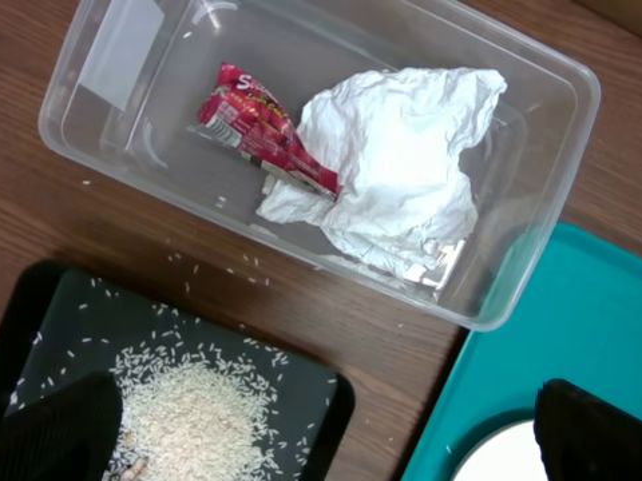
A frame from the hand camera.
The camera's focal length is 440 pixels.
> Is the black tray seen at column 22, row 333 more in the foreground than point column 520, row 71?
no
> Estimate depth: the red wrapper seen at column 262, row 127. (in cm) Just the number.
34.0
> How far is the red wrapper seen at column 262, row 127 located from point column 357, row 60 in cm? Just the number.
10.3
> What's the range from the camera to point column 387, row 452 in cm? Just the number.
38.0
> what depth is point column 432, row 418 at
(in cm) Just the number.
37.5
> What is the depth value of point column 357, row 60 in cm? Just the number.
36.5
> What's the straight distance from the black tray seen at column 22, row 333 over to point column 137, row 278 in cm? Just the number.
9.6
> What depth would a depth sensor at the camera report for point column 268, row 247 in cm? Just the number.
37.4
